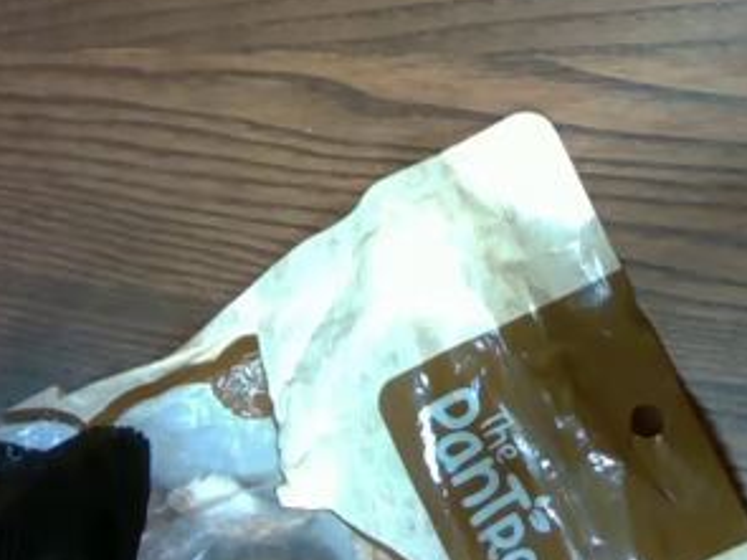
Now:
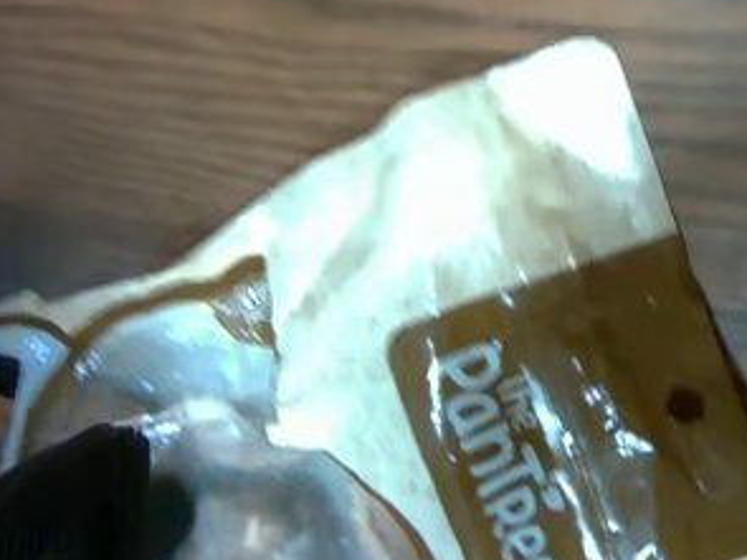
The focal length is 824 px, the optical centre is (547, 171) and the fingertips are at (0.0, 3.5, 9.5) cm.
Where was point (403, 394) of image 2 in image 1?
[396, 438]
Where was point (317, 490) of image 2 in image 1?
[324, 551]
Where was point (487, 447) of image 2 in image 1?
[475, 480]
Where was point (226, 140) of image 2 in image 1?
[265, 224]
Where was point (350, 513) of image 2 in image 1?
out of view
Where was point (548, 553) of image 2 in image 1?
out of view
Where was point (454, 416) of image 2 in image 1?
[443, 455]
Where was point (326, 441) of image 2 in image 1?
[330, 499]
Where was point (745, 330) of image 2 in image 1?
[744, 402]
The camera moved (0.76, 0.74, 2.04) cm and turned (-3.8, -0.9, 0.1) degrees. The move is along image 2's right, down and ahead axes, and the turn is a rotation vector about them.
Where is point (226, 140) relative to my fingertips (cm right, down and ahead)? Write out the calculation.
Same point in image 1: (265, 224)
Lens distortion: small
Without the rotation = (265, 224) rotated by (3.8, 0.9, -0.1) degrees = (280, 170)
Disparity in x = 280 - 226 = 54 px
Pixels from centre = 280 - 547 = -267 px
Depth = (focal length * move right - pixels from centre * move ahead) / disparity = (824 * 0.76 - (-267) * 2.04) / 54 = (626.24 - (-544.68)) / 54 = 1170.92 / 54 = 21.7 cm
Right of the camera = (x - centre x) * depth / focal length = (226 - 547) * 21.7 / 824 = -8.5 cm
Down from the camera = (y - centre y) * depth / focal length = (140 - 171) * 21.7 / 824 = -0.8 cm
From the fingertips = (right, down, depth) - fingertips = (-8.5, -0.8, 21.7) - (0.0, 3.5, 9.5) = (-8.5, -4.3, 12.2) cm
Is that point where the fingertips would close? no
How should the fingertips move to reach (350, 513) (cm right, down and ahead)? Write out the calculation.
Same point in image 1: out of view, so can't triangulate
Depth by eye: about 20.2 cm
Right of the camera = (x - centre x) * depth / focal length = (350 - 547) * 20.2 / 824 = -4.8 cm
Down from the camera = (y - centre y) * depth / focal length = (513 - 171) * 20.2 / 824 = 8.4 cm
From the fingertips = (right, down, depth) - fingertips = (-4.8, 8.4, 20.2) - (0.0, 3.5, 9.5) = (-4.8, 4.9, 10.7) cm
Is that point where the fingertips would close? no
